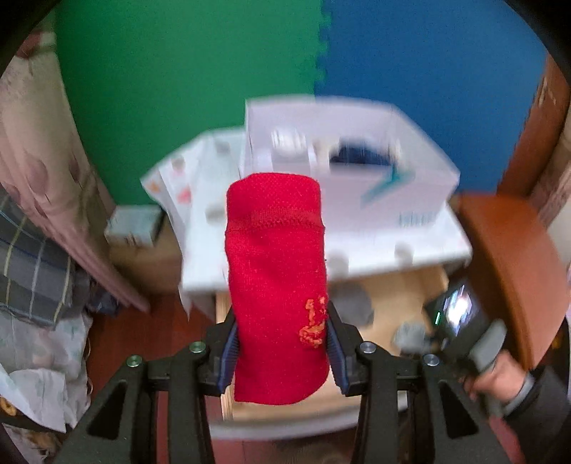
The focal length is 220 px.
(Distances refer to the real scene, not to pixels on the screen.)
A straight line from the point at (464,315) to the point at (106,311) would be 40 inches long.
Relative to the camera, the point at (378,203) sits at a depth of 10 inches.
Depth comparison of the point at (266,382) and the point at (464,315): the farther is the point at (464,315).
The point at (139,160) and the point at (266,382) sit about 25 inches from each other.
